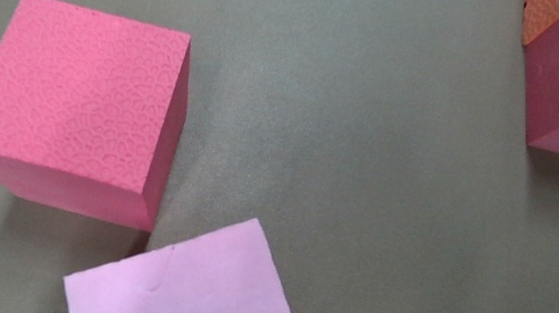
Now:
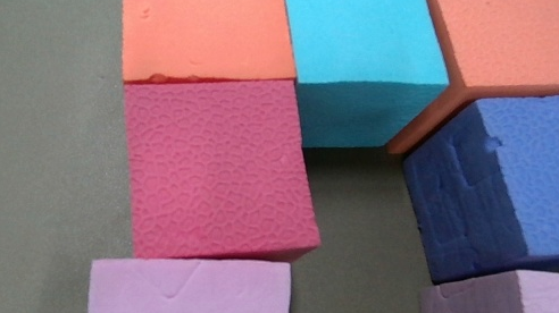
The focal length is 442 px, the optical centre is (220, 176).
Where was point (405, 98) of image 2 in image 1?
out of view
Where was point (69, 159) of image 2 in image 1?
[467, 34]
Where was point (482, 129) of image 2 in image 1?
out of view
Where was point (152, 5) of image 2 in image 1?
out of view
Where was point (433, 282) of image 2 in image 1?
out of view
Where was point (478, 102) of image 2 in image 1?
out of view
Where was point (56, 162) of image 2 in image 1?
[456, 34]
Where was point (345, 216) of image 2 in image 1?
out of view
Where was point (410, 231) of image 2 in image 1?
out of view
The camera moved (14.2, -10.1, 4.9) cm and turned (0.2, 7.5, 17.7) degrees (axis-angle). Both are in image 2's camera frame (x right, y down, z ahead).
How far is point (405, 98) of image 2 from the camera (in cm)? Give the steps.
Same point in image 1: out of view, so can't triangulate
Estimated depth ≈ 17.3 cm
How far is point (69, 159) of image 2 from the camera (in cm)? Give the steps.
Same point in image 1: (467, 34)
Lens distortion: small
Corrected for the turn = (467, 34) rotated by (-0.2, -7.5, -17.7) degrees = (346, -13)
Shift in x = 346 − 69 = 277 px
Pixels from centre = 346 − 220 = 126 px
Depth = (focal length × move right − pixels from centre × move ahead) / shift = (442 × 14.2 − 126 × 4.9) / 277 = (6276.4 − 617.4) / 277 = 5659 / 277 = 20.4 cm
